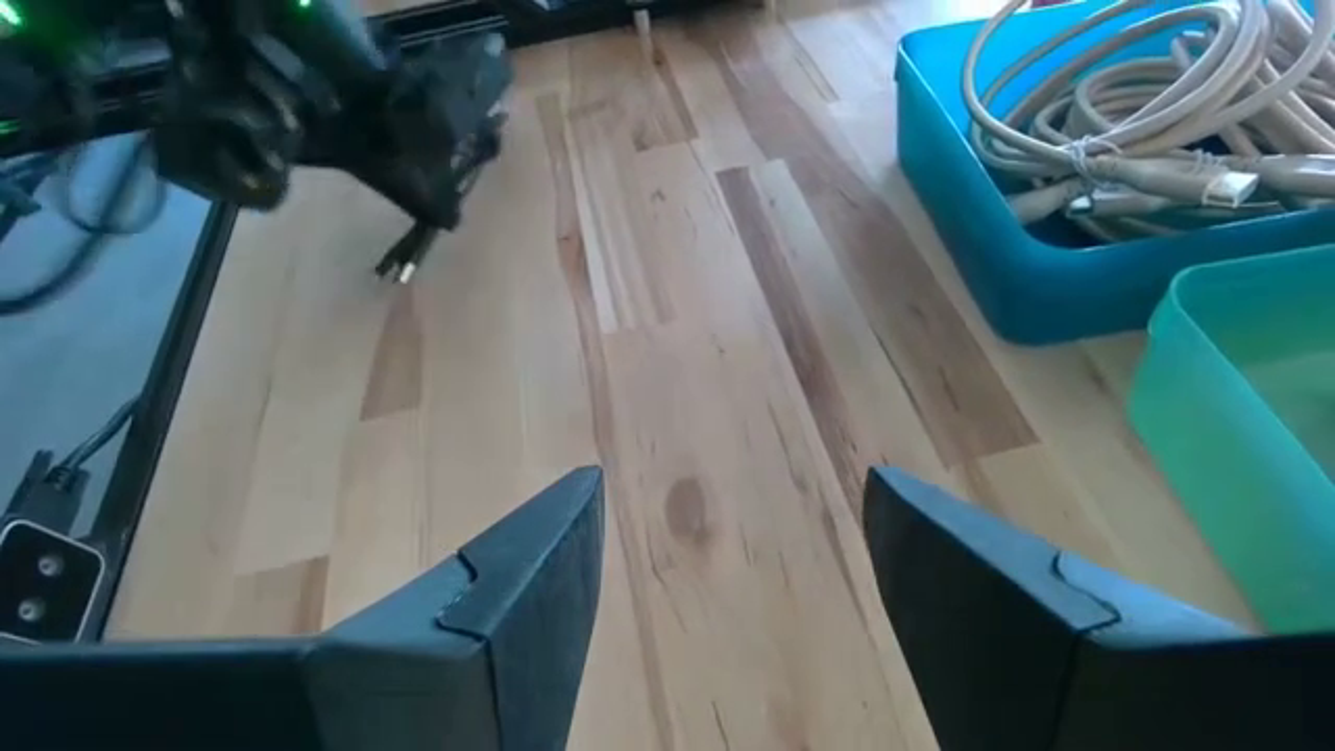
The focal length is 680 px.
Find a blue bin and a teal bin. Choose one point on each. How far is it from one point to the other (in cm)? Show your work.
Blue bin: at (1058, 293), depth ~ 28.1 cm
Teal bin: at (1235, 376), depth ~ 21.6 cm
Offset in the image plane ~ 4.1 cm
Depth offset = 28.1 - 21.6 = 6.5 cm
Straight-line distance = sqrt(offset in the image plane**2 + depth offset**2) = sqrt(4.1**2 + 6.5**2) = 7.7 cm
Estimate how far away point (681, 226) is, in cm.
39.6
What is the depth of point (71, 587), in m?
0.27
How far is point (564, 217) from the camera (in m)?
0.41
